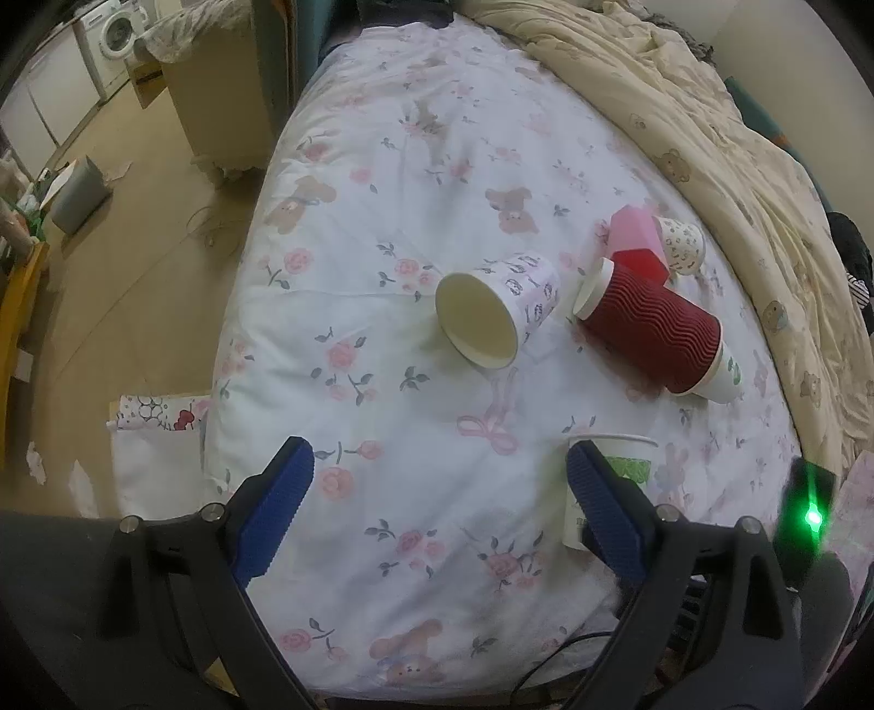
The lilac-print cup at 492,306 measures 60mm across.
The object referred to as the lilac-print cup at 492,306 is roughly 87mm long.
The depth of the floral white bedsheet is 182mm.
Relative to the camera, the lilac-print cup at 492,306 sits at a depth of 196mm.
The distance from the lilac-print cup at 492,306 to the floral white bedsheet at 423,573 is 175mm.
